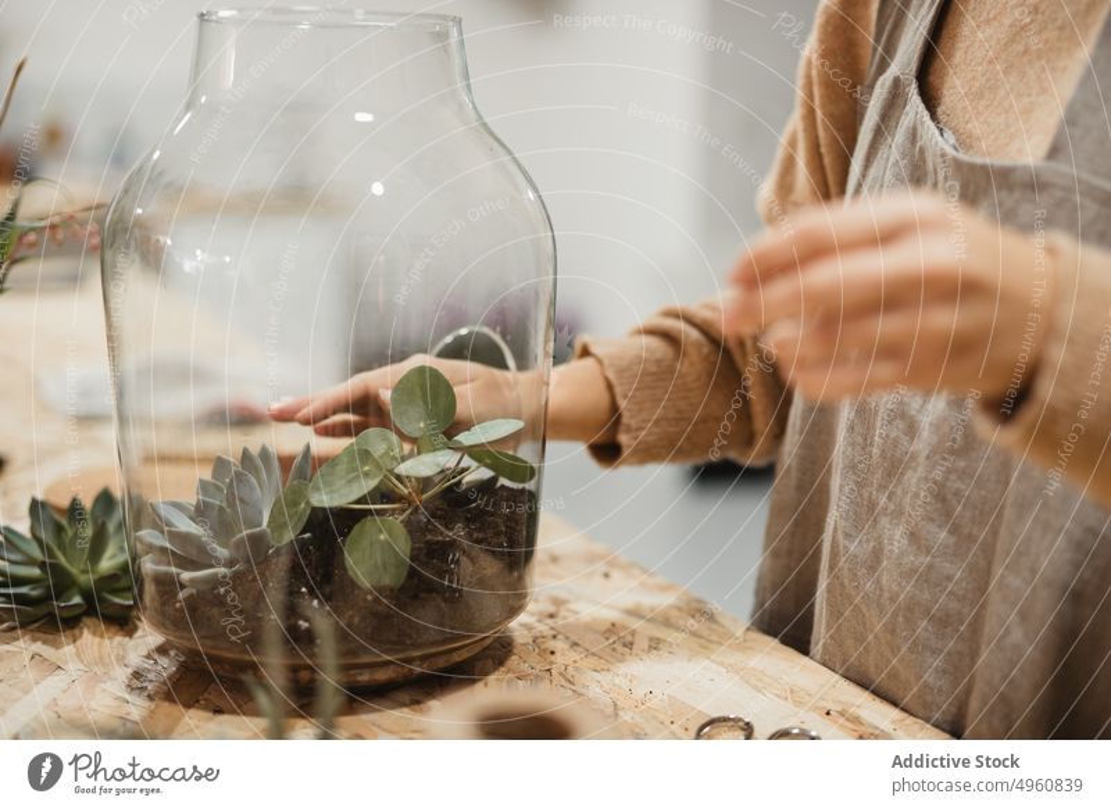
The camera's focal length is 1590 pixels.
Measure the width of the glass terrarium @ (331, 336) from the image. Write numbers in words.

two hundred thirty-three millimetres

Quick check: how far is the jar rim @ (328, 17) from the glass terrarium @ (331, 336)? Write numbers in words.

one hundred sixty-nine millimetres

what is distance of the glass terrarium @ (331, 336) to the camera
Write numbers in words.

eight hundred sixty-three millimetres

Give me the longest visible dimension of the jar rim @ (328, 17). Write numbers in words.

one hundred thirty-seven millimetres

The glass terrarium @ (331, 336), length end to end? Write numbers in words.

three hundred fifty-eight millimetres

